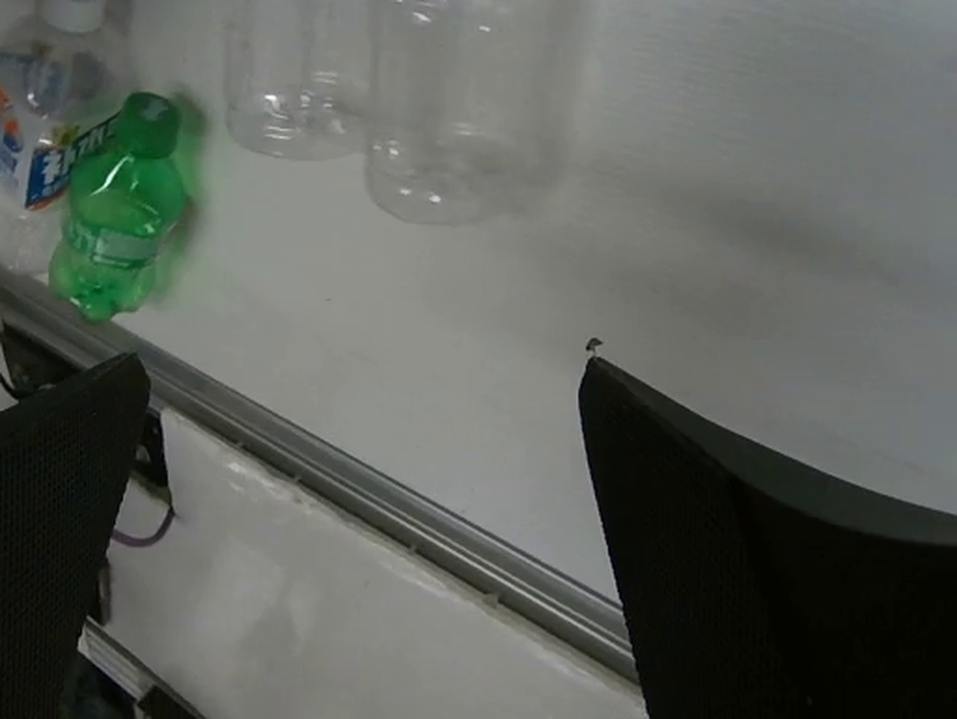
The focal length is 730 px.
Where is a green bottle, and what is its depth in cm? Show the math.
Pixel: (124, 191)
Endpoints: (69, 186), (173, 227)
Span in the image = √((173 − 69)² + (227 − 186)²) = 112 px
True span ≈ 5.8 cm
Depth = focal length × true span ÷ span in the image = 730 × 5.8 ÷ 112 = 37.8 cm
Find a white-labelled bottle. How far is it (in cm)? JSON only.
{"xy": [58, 75], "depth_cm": 38.3}
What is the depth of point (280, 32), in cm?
34.2
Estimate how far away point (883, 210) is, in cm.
24.5
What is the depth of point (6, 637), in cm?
9.6
